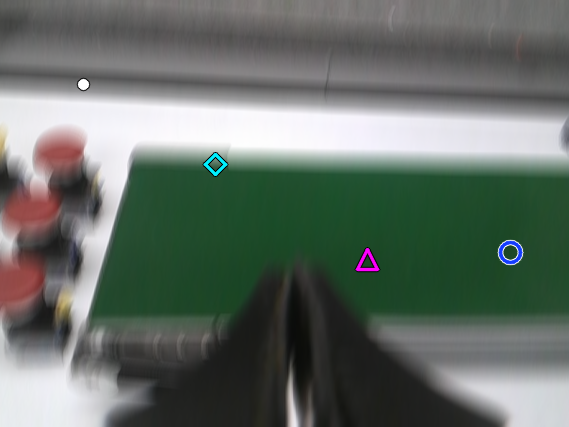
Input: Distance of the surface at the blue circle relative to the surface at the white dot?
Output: 48.5 centimeters
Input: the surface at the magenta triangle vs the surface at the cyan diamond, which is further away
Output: the surface at the cyan diamond
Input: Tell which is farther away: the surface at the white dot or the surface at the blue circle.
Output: the surface at the white dot
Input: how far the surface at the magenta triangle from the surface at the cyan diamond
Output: 14.5 centimeters
